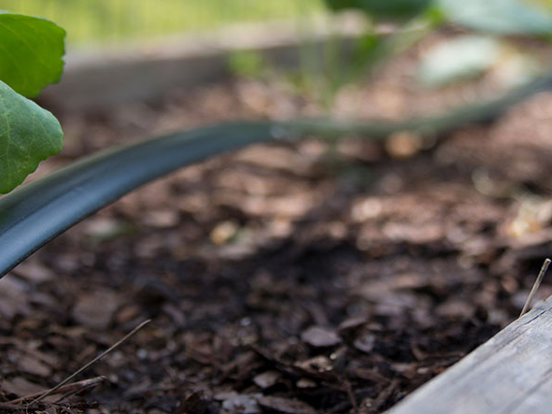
Query: What's the camera's distance to the small twig seen at (x=90, y=363)? Roughly is fine.
Result: 463mm.
